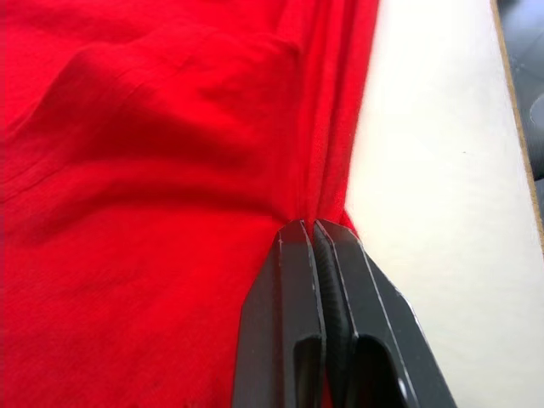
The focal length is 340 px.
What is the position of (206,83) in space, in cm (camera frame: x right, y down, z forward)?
(-2.1, -3.9, 10.8)

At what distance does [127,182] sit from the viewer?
0.097 metres

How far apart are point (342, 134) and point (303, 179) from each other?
0.88 inches

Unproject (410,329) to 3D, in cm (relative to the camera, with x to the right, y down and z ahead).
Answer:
(2.4, 2.2, 5.8)

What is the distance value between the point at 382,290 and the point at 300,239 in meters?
0.021

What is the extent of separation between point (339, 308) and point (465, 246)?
62mm

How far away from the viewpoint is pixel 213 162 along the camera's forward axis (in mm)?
103

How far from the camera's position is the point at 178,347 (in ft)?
0.265

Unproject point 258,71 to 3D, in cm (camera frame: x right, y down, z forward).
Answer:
(-0.5, -4.6, 11.7)

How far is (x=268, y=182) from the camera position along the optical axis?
4.08 inches

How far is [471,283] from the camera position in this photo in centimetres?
9.6

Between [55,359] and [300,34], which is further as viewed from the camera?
[300,34]

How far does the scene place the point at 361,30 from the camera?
0.133m

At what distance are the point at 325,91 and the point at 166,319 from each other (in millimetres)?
87

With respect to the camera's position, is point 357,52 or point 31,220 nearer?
point 31,220

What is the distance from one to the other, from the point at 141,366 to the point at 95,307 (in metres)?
0.020

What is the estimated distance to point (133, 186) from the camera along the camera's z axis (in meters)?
0.097

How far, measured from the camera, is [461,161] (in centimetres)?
11.7

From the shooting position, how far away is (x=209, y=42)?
11.7 cm

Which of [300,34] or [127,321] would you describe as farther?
[300,34]
